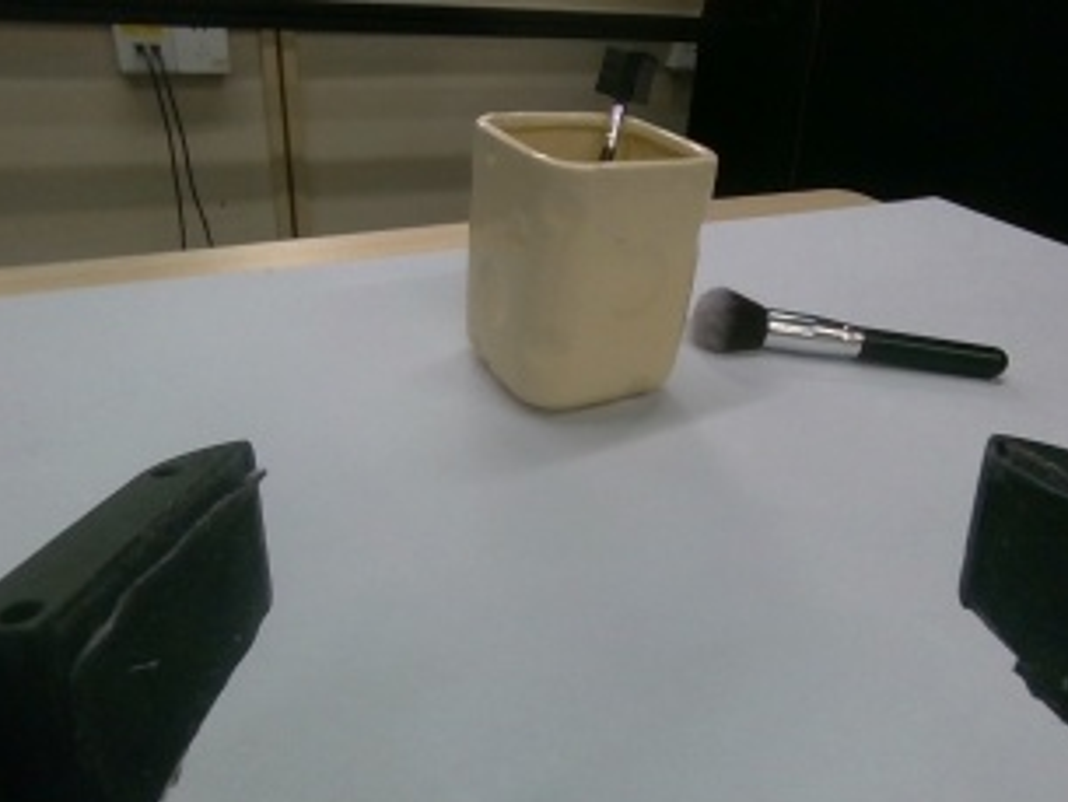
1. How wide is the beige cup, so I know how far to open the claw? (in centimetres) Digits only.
9.5
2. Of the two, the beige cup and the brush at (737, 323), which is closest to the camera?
beige cup
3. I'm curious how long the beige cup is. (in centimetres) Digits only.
13.4
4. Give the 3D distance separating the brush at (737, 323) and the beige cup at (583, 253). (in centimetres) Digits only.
13.5
